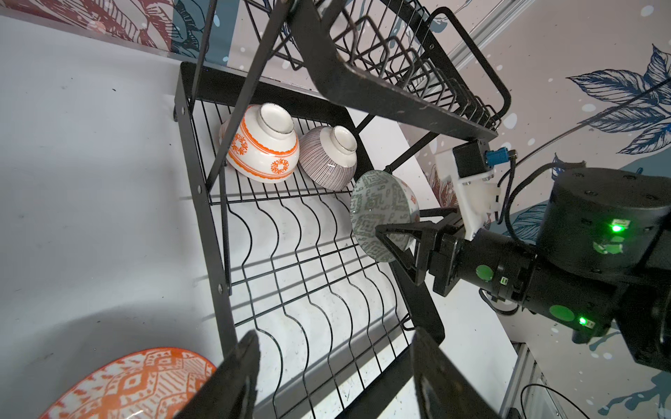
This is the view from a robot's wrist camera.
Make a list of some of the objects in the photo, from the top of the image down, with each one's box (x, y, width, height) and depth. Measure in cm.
- orange patterned bowl: [226, 103, 73, 80]; 29.6 cm
- striped bowl: [299, 126, 58, 65]; 36.2 cm
- orange patterned bowl: [41, 347, 175, 72]; 19.0 cm

